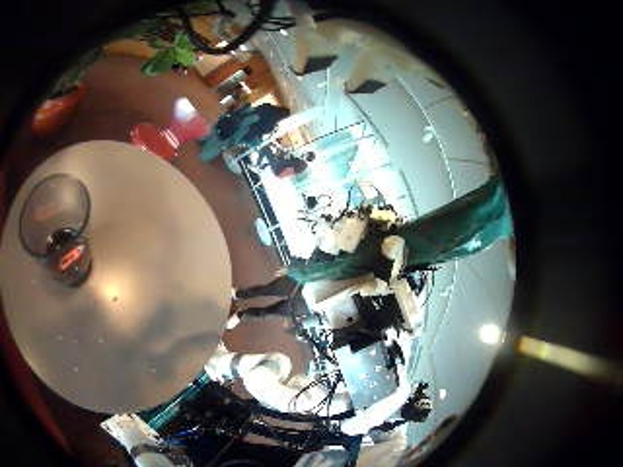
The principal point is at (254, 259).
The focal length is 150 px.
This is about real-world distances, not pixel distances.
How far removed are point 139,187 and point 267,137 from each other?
11.094 feet

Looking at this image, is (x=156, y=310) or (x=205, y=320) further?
(x=205, y=320)

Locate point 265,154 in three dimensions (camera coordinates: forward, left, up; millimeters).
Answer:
(2444, -227, 2029)

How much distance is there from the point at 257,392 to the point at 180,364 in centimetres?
24.2

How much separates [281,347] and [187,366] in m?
2.27

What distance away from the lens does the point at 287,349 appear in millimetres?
2333

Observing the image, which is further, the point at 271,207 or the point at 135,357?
the point at 271,207

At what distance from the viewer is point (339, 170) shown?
2883 mm

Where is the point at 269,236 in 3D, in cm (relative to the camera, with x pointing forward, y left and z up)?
(311.1, -33.7, 49.0)

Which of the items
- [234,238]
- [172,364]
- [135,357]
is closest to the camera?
[135,357]

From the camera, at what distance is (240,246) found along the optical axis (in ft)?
7.04

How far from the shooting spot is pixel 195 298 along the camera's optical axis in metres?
0.48

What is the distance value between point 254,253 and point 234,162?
214.6 cm

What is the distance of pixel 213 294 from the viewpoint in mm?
550

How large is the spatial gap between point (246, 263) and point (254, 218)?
1.15 metres

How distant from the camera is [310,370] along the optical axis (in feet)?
9.55

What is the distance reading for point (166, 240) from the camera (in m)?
0.45

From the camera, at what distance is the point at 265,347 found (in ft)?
6.14

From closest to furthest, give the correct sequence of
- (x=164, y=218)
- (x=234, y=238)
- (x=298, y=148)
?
1. (x=164, y=218)
2. (x=234, y=238)
3. (x=298, y=148)

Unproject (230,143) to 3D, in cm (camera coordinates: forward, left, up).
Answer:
(191.7, 37.1, 185.3)

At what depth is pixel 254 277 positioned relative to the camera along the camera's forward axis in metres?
2.19

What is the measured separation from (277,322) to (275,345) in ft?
1.30

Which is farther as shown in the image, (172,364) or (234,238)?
(234,238)
